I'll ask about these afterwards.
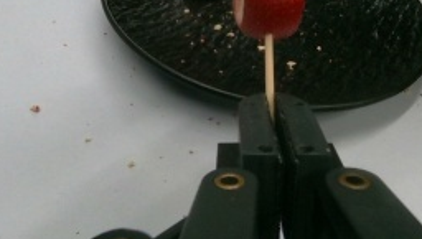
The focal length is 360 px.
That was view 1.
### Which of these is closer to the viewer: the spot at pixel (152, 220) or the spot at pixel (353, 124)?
The spot at pixel (152, 220)

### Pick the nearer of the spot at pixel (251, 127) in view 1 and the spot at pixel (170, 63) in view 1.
The spot at pixel (251, 127) in view 1

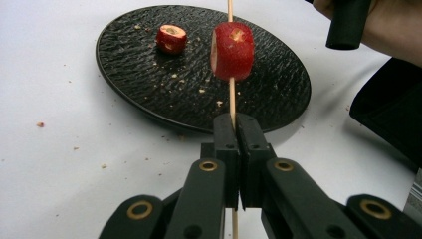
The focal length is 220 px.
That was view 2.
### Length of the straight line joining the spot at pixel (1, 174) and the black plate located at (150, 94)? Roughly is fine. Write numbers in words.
Ten centimetres

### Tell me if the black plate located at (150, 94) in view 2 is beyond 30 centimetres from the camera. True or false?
False

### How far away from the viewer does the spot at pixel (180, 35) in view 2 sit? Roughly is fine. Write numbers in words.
Twenty-one centimetres

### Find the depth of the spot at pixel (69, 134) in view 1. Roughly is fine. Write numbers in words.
Seventeen centimetres

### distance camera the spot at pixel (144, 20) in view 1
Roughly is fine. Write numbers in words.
Twenty centimetres

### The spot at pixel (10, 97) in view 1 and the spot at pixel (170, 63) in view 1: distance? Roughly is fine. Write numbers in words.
Eight centimetres

